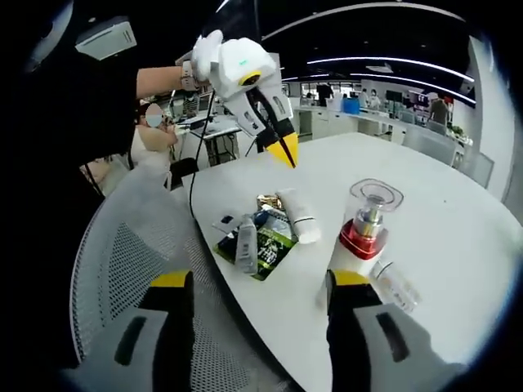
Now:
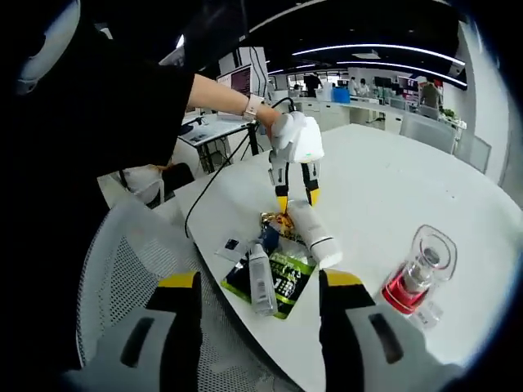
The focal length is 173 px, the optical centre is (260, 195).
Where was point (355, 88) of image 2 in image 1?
[366, 100]
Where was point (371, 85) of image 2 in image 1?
[383, 98]
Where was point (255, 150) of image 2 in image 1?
[260, 149]
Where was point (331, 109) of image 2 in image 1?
[340, 118]
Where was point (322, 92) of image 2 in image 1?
[332, 102]
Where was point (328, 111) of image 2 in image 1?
[337, 121]
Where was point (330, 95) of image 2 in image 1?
[340, 106]
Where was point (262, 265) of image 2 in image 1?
[250, 231]
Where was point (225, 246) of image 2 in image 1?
[221, 220]
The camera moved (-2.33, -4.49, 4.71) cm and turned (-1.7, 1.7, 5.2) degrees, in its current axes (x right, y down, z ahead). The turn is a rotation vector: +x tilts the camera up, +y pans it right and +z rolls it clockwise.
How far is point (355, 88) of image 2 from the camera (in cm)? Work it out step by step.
Same point in image 1: (366, 100)
Lens distortion: too large to triangulate
Depth by eye ≈ 415.1 cm
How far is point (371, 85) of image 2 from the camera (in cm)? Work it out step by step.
Same point in image 1: (383, 98)
Lens distortion: too large to triangulate
Depth by eye ≈ 367.9 cm
